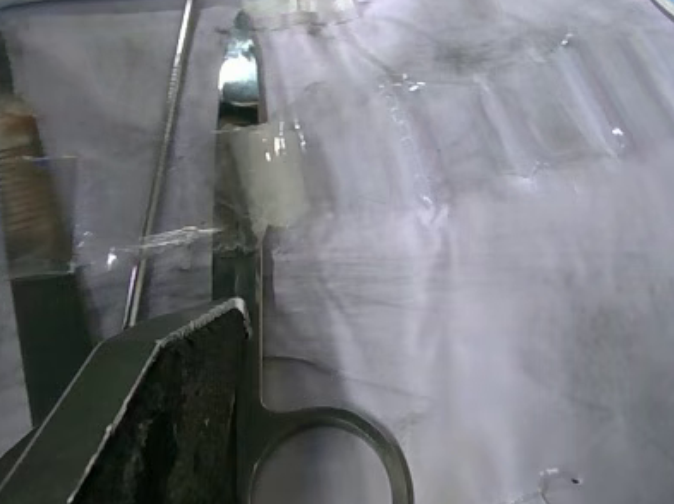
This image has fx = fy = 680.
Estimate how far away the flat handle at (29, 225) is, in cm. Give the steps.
True size ≈ 1.0 cm
Opposite edges: (2, 230), (63, 220)
Apparent size = √((63 − 2)² + (230 − 220)²) = 62 px
Distance = focal length × true size / apparent size = 680 × 1.0 / 62 = 11.0 cm
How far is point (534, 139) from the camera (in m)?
0.128
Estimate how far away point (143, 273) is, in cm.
10.9
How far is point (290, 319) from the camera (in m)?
0.104
